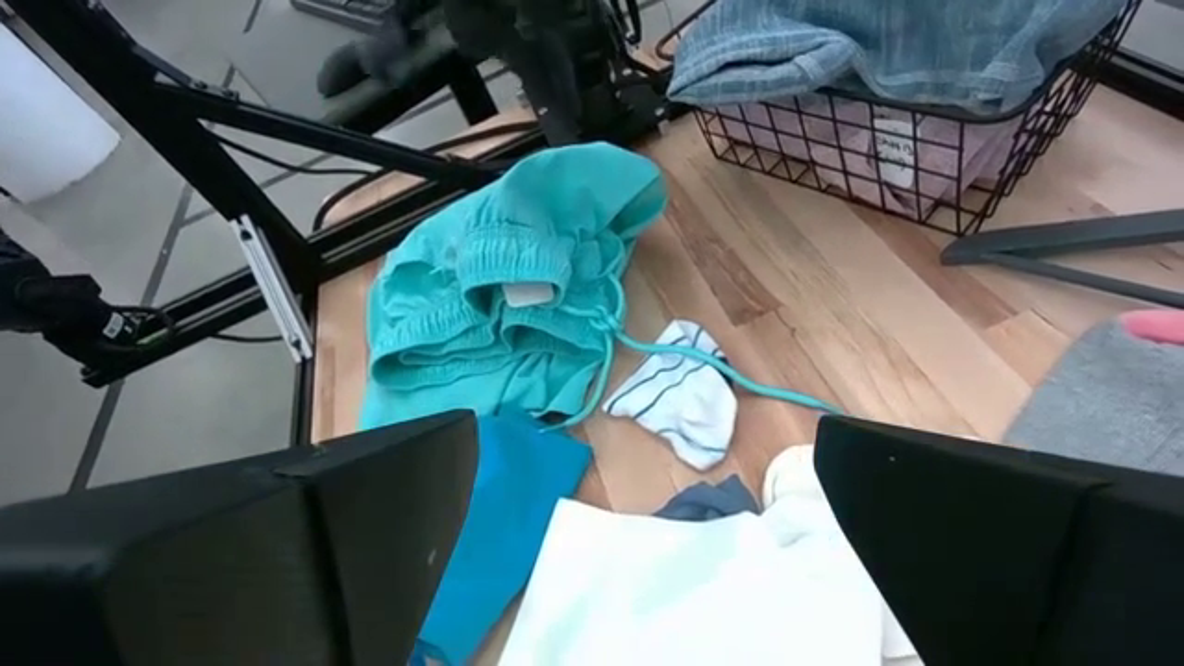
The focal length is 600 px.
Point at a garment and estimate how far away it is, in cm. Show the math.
Position in the image: (964, 54)
Edge pixels: (676, 56), (1066, 56)
Size in the image = 1066 - 676 = 390 px
True size: about 25.6 cm
Depth = focal length * true size / size in the image = 600 * 25.6 / 390 = 39.4 cm
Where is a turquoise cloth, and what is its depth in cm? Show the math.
Position in the image: (478, 354)
Edge pixels: (503, 176), (520, 410)
Size in the image = sqrt((520 - 503)^2 + (410 - 176)^2) = 235 px
True size: about 17.3 cm
Depth = focal length * true size / size in the image = 600 * 17.3 / 235 = 44.2 cm
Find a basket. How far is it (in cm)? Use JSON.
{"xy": [927, 163], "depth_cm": 42.7}
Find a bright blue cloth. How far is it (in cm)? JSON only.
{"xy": [531, 463], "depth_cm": 39.8}
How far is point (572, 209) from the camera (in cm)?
46.9
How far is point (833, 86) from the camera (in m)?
0.428
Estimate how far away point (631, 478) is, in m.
0.402
